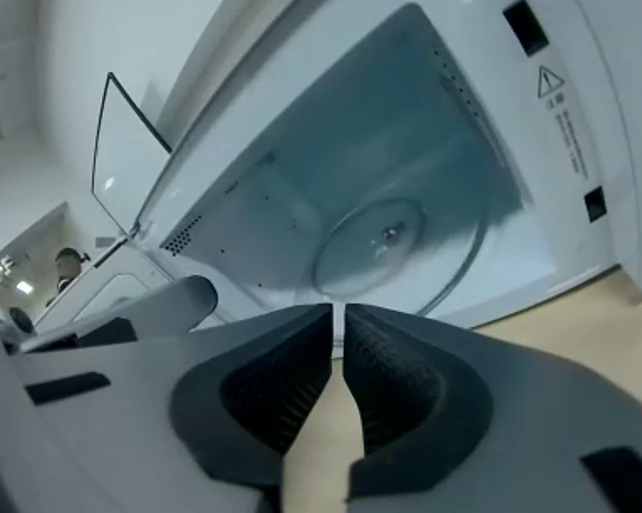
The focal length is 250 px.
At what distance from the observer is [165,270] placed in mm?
240

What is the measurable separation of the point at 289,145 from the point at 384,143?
6.04 inches

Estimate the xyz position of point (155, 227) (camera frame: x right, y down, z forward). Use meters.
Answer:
(-0.148, -0.019, 0.207)

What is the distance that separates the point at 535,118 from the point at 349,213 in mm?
363

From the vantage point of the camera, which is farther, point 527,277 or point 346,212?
point 346,212

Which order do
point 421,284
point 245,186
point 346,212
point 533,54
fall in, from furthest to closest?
point 346,212
point 245,186
point 421,284
point 533,54

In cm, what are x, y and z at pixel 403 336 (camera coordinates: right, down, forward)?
(2.7, 2.8, 8.5)

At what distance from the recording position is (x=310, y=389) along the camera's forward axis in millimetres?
106

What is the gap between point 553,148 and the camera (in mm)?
80

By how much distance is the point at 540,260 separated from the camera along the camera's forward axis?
0.454 ft

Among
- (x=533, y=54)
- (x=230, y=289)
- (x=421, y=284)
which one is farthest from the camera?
(x=230, y=289)

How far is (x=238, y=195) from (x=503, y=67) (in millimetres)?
332

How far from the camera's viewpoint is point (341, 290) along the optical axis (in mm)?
315

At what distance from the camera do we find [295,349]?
91 millimetres

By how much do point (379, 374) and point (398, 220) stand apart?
0.259 metres

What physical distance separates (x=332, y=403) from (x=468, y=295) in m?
0.180

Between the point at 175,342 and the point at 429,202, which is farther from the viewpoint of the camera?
the point at 429,202

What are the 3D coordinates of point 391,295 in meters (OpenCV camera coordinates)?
(0.068, 0.040, 0.249)

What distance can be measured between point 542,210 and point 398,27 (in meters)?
0.116

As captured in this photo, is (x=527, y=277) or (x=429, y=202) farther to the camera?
(x=429, y=202)

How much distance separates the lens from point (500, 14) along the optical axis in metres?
0.051

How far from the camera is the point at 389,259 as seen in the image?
0.292 m

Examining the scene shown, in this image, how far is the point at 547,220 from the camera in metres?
0.107
